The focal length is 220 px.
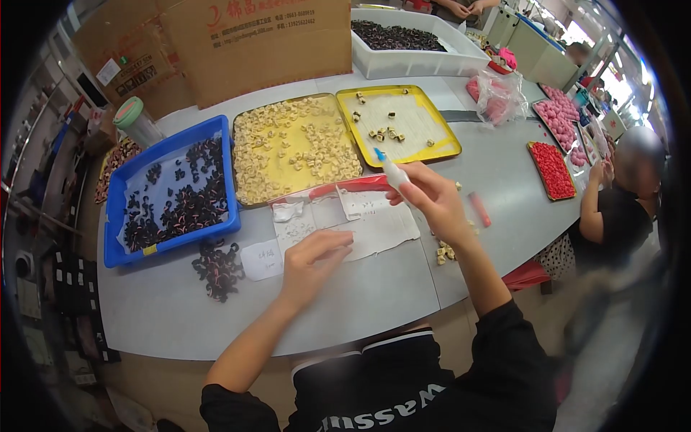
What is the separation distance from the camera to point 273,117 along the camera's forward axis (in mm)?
434

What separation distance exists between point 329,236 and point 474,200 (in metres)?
0.322

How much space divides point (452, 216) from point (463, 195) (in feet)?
0.692

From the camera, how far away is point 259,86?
47.2 centimetres

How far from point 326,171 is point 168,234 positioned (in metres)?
0.324

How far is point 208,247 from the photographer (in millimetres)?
344

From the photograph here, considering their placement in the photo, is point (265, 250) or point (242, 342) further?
point (265, 250)

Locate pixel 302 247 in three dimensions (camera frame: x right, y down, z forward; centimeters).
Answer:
(-4.5, 4.4, 28.1)

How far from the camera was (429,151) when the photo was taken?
43.0 centimetres

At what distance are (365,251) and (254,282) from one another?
0.623 ft

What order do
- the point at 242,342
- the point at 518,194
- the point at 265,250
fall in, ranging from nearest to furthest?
the point at 242,342, the point at 265,250, the point at 518,194

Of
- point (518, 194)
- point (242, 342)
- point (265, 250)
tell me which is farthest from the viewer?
point (518, 194)

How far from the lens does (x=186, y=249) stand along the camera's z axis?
33.4 centimetres

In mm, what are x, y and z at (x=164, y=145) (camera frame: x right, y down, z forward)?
(-393, -152, 370)

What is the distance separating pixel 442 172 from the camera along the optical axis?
16.94 inches

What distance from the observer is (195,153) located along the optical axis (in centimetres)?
39.6

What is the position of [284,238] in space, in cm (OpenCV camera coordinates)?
(-8.9, 4.3, 36.3)

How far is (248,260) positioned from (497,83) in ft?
2.632

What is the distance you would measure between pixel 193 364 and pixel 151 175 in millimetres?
414

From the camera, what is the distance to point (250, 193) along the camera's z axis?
37.5 cm

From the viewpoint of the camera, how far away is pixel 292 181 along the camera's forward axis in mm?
395

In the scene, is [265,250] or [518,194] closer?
[265,250]
